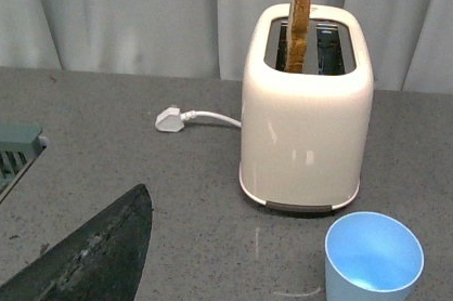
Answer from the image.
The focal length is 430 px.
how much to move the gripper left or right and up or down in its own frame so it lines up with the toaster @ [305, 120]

right 0.6 cm and down 13.7 cm

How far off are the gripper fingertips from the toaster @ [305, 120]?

30.9 cm

